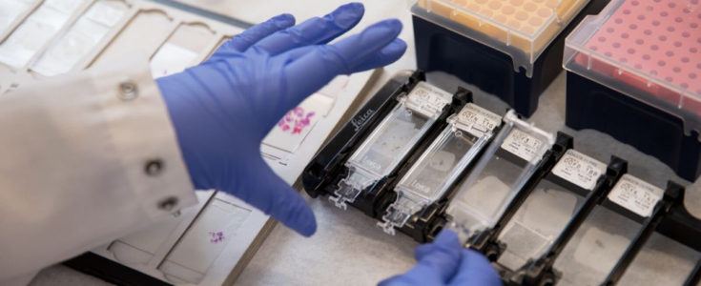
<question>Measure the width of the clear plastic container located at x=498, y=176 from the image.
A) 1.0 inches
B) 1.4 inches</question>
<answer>A)</answer>
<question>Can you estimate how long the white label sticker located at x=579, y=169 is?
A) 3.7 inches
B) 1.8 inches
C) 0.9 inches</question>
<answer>C)</answer>
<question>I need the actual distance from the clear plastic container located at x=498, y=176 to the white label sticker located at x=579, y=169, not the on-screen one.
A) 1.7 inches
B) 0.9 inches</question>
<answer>A)</answer>
